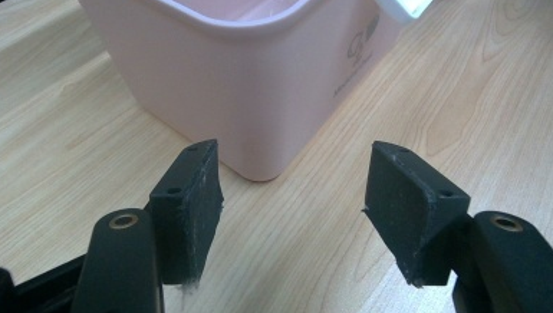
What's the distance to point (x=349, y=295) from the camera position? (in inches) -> 7.1
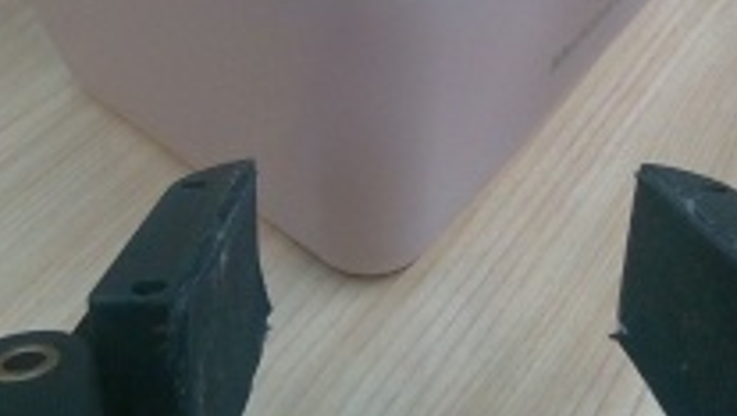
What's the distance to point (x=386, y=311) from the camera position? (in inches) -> 8.5
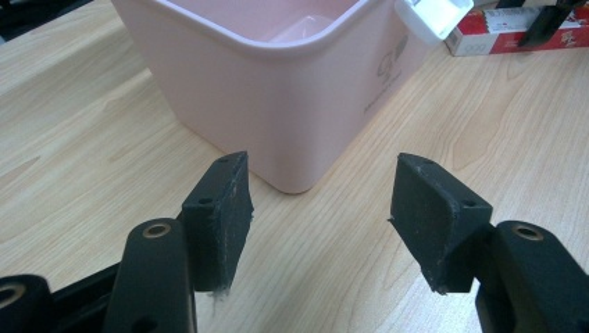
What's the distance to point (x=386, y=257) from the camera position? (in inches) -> 7.7
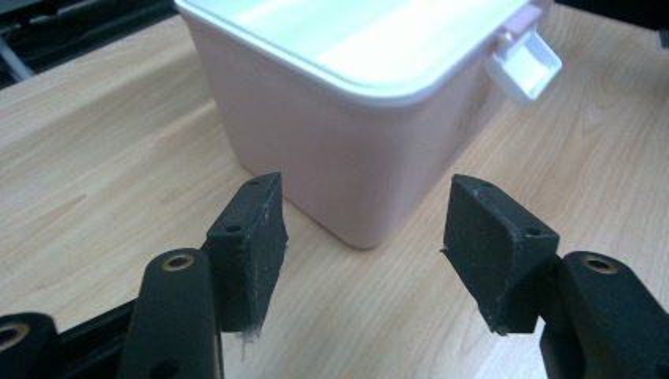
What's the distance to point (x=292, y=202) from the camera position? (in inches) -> 9.9
